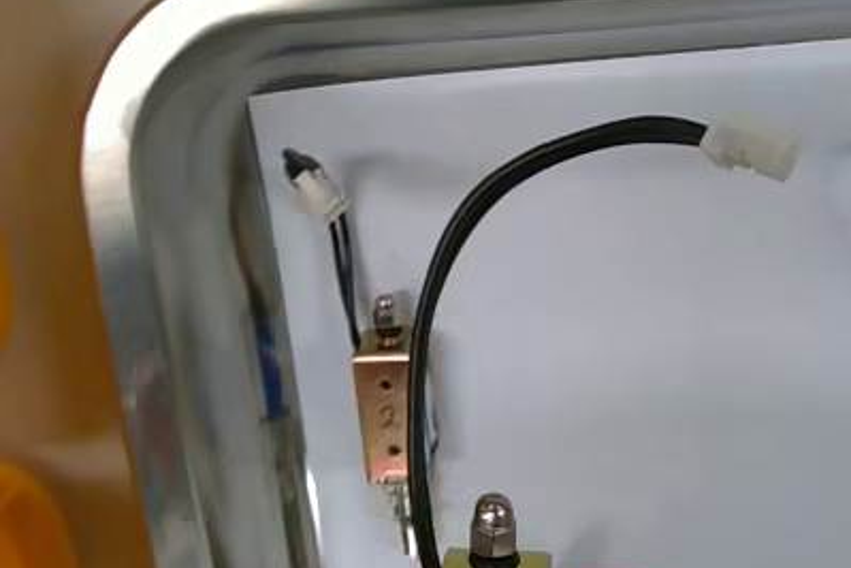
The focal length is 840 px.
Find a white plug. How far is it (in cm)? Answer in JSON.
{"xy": [773, 154], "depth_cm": 18.2}
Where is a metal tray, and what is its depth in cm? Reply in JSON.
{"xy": [175, 201], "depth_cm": 15.6}
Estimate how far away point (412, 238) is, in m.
0.181
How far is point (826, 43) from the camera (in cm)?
17.8
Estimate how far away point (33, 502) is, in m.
0.186
